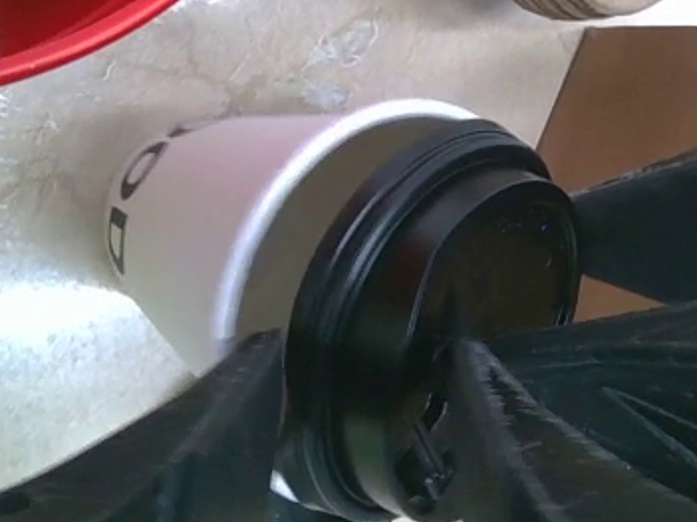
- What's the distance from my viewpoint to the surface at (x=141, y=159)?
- Its depth is about 22.1 cm.
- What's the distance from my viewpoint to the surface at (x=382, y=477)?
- Its depth is about 14.2 cm.
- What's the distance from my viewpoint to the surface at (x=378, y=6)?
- Its depth is about 27.5 cm.
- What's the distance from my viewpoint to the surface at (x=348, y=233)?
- Its depth is about 13.4 cm.
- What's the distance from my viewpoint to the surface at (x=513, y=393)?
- Its depth is about 10.9 cm.
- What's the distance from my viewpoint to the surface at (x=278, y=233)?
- Its depth is about 15.3 cm.
